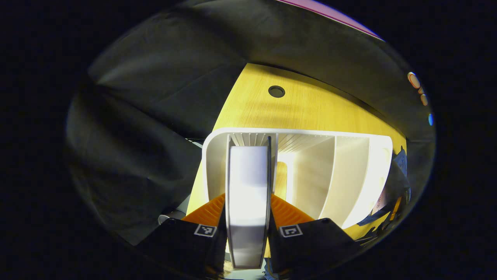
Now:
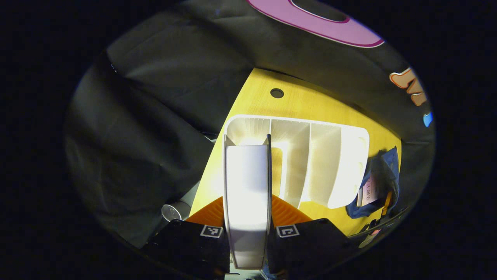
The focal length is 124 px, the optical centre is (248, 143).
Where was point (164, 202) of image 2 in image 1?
[159, 213]
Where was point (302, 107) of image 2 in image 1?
[306, 108]
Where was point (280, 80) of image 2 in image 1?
[280, 76]
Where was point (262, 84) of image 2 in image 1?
[258, 81]
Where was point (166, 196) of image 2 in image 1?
[160, 207]
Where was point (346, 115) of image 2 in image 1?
[354, 116]
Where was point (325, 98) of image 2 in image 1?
[331, 97]
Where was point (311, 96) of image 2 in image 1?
[316, 95]
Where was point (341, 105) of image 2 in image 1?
[348, 105]
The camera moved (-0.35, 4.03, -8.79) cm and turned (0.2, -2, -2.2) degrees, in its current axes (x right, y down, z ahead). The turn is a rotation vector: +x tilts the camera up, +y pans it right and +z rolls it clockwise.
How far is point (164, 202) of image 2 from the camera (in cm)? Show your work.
Same point in image 1: (159, 213)
Lens distortion: too large to triangulate
Depth ≈ 71.0 cm
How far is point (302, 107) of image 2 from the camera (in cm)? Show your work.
Same point in image 1: (306, 108)
Lens distortion: too large to triangulate
Depth ≈ 45.2 cm
